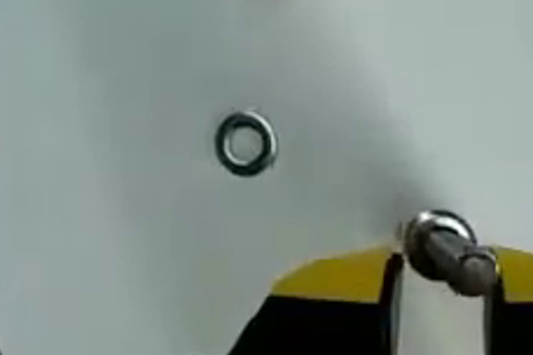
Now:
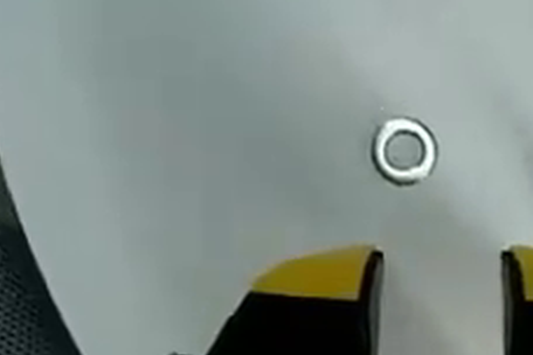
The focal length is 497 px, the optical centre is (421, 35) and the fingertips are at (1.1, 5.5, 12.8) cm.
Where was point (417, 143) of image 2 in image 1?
[259, 137]
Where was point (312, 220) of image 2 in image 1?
[170, 213]
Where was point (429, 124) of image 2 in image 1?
[273, 119]
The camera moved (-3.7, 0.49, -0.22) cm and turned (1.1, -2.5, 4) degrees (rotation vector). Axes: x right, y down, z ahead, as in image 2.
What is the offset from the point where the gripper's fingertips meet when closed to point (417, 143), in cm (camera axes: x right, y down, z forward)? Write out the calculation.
Match in image 1: (259, 137)
Lens distortion: small
Without the rotation = (259, 137) rotated by (-1.1, 2.5, -4) degrees = (290, 156)
Shift in x = 290 - 417 = -127 px
Pixels from centre = 290 - 421 = -131 px
Depth = (focal length × move right - pixels from centre × move ahead) / shift = (497 × (-3.7) - (-131) × (-0.22)) / (-127) = (-1838.9 - 28.82) / (-127) = -1867.72 / (-127) = 14.7 cm
Right of the camera = (x - centre x) × depth / focal length = (417 - 421) × 14.7 / 497 = -0.1 cm
Down from the camera = (y - centre y) × depth / focal length = (143 - 35) × 14.7 / 497 = 3.2 cm
From the fingertips = (right, down, depth) - fingertips = (-0.1, 3.2, 14.7) - (1.1, 5.5, 12.8) = (-1.2, -2.3, 1.9) cm
Between the fingers? no
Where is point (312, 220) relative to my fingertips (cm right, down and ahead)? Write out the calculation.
Match in image 1: (170, 213)
Lens distortion: too large to triangulate
Depth ≈ 13.4 cm
Right of the camera ≈ -3.2 cm
Down from the camera ≈ 5.4 cm
From the fingertips = (right, down, depth) - fingertips = (-3.2, 5.4, 13.4) - (1.1, 5.5, 12.8) = (-4.3, -0.1, 0.6) cm
Between the fingers? maybe
